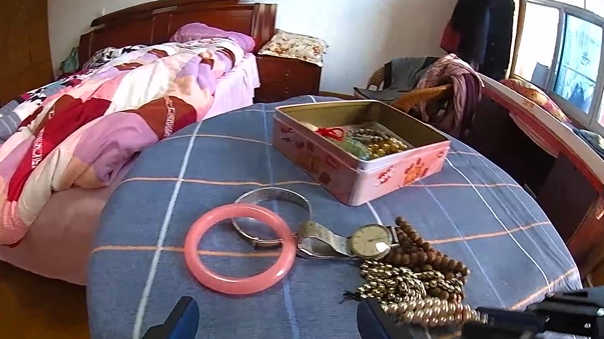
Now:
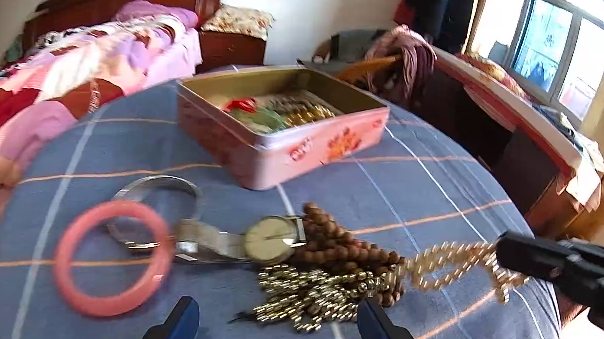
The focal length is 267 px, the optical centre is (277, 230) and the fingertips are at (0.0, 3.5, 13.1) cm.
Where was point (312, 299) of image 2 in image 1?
[402, 290]
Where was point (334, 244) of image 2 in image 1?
[417, 250]
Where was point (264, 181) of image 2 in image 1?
[358, 199]
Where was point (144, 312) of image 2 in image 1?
[271, 293]
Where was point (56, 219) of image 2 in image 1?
[173, 214]
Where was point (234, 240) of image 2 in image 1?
[343, 241]
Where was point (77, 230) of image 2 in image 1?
[203, 225]
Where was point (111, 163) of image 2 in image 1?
[219, 172]
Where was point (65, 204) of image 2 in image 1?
[180, 203]
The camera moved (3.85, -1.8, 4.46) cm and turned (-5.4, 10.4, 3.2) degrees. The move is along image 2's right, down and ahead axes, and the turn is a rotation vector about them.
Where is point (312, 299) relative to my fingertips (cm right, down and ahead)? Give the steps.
In image 1: (402, 290)
Lens distortion: too large to triangulate
Depth by eye: about 13.8 cm
Right of the camera: about 1.9 cm
Down from the camera: about 3.7 cm
Offset = (right, down, depth) - fingertips = (1.9, 3.7, 13.8) - (0.0, 3.5, 13.1) = (1.9, 0.2, 0.7) cm
Would the fingertips close on that exact spot? maybe
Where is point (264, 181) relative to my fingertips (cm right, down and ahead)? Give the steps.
In image 1: (358, 199)
Lens distortion: too large to triangulate
Depth by eye: about 19.8 cm
Right of the camera = (x - centre x) * depth / focal length = (264 - 277) * 19.8 / 267 = -1.0 cm
Down from the camera = (y - centre y) * depth / focal length = (181 - 230) * 19.8 / 267 = -3.6 cm
Offset = (right, down, depth) - fingertips = (-1.0, -3.6, 19.8) - (0.0, 3.5, 13.1) = (-1.0, -7.1, 6.7) cm
Would the fingertips close on that exact spot? no
